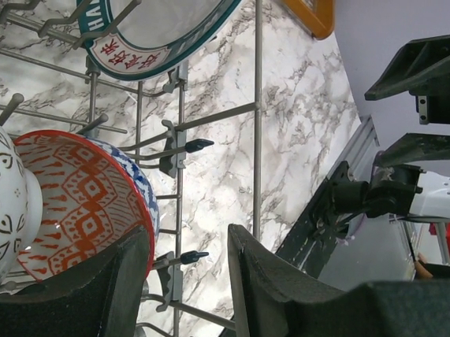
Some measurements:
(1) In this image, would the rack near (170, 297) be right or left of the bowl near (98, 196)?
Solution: right
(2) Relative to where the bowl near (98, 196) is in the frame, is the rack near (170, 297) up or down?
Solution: down
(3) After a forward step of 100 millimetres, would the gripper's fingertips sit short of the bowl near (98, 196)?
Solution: No
